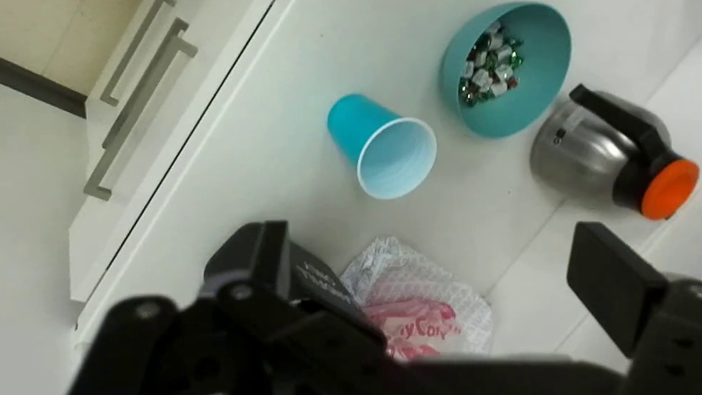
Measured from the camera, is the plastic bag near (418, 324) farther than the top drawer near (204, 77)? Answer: yes
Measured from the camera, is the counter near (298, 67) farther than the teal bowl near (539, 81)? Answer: no
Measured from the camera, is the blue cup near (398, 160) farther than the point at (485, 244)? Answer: no
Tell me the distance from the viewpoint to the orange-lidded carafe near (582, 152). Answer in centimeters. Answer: 75.6
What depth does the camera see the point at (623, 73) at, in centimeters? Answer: 84.5
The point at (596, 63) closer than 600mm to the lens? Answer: no
